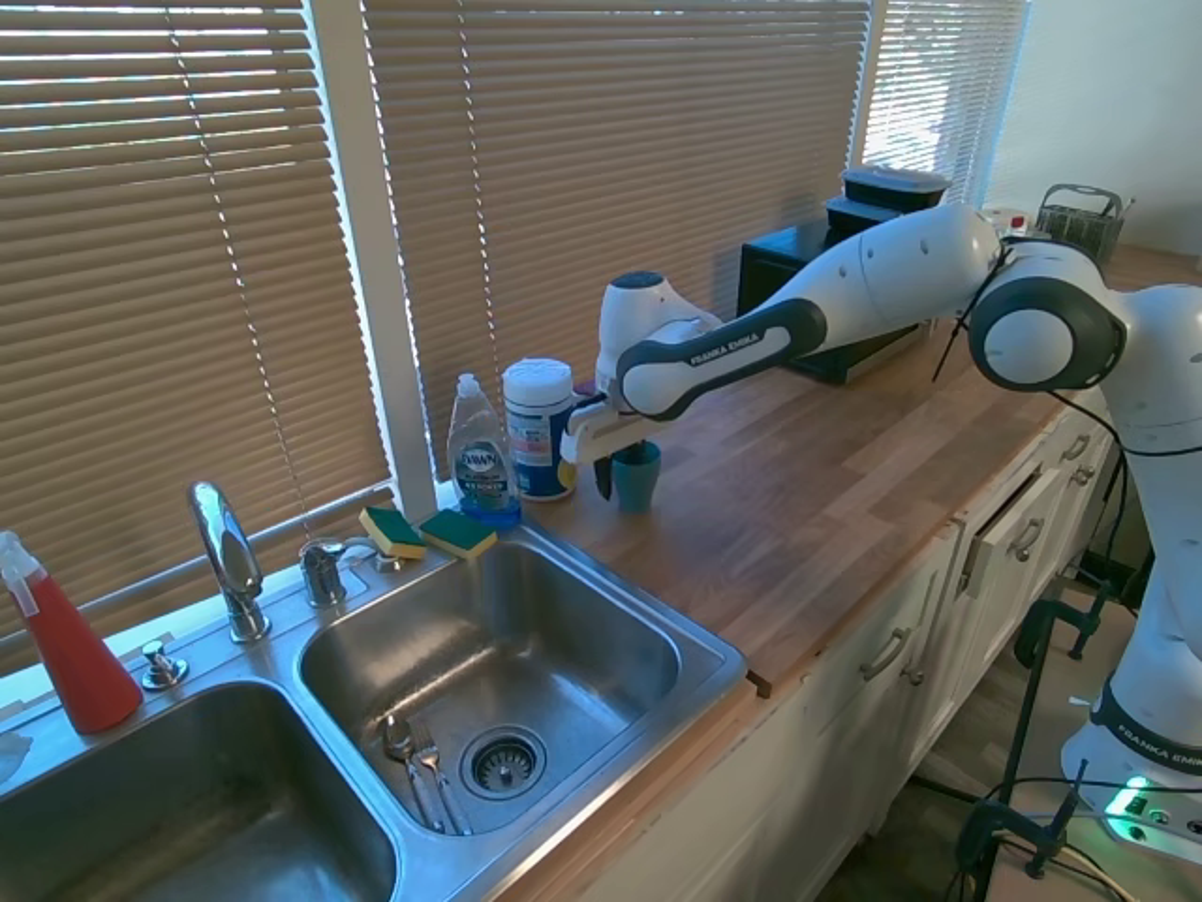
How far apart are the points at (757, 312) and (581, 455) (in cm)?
33.7
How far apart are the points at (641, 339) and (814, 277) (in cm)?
24.7
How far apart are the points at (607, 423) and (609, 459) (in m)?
0.071
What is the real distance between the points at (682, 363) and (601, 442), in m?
0.238
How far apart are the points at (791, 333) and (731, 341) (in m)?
0.064
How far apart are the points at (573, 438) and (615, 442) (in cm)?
7.6
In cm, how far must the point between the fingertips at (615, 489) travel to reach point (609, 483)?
3.9
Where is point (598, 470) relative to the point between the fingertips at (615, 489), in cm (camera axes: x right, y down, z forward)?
-2.6, -3.0, -4.6
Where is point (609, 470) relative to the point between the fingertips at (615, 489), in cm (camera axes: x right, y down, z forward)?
-0.9, -3.0, -5.3
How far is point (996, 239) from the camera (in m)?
0.714
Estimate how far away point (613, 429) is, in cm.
105.2
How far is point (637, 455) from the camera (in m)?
1.133
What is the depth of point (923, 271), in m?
0.724
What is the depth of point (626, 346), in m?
0.967
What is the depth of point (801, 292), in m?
0.783
